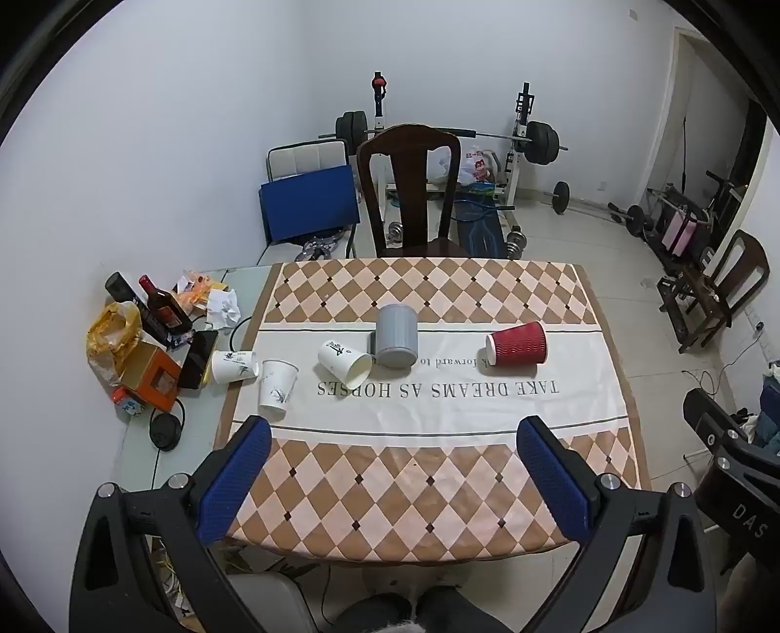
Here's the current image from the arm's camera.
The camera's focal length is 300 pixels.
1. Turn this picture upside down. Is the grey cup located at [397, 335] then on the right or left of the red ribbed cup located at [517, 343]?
right
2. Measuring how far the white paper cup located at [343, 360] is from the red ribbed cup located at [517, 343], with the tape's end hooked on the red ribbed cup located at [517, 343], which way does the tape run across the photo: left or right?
left
